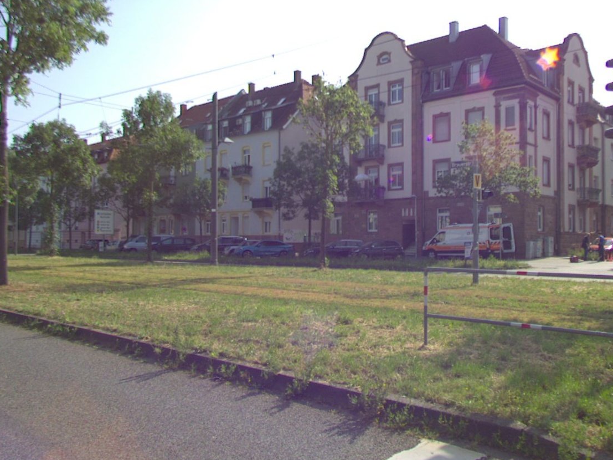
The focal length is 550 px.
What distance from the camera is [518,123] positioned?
37.1 meters

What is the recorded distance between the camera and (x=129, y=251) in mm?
51409

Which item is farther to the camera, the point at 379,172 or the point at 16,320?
the point at 379,172

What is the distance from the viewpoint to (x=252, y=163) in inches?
2254

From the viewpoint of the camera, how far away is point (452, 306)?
33.6 feet

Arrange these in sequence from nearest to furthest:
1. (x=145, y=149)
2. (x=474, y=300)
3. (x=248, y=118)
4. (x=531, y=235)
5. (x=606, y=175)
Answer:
(x=474, y=300), (x=145, y=149), (x=531, y=235), (x=606, y=175), (x=248, y=118)

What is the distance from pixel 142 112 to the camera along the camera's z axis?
29.6 m

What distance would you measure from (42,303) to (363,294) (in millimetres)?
6456

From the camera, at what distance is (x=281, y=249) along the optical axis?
40.7 m

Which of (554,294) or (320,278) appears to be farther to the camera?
(320,278)

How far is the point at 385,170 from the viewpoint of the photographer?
44862mm

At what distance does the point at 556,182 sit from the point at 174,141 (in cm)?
2848

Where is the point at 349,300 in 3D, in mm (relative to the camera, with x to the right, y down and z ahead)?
(879, 1384, 11220)

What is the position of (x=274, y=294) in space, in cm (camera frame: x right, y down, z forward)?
(-71, 143, 1278)

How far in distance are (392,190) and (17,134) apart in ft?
90.2

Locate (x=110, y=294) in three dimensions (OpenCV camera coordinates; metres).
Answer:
(-4.34, 1.38, 12.66)

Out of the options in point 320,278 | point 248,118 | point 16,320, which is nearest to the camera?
point 16,320

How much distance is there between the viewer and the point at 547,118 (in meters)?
40.3

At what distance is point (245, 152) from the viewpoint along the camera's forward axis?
5893 centimetres

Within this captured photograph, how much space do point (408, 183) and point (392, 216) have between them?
9.54 feet

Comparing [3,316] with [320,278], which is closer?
[3,316]

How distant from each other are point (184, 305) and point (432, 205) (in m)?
34.1

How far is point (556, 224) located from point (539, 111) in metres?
8.56
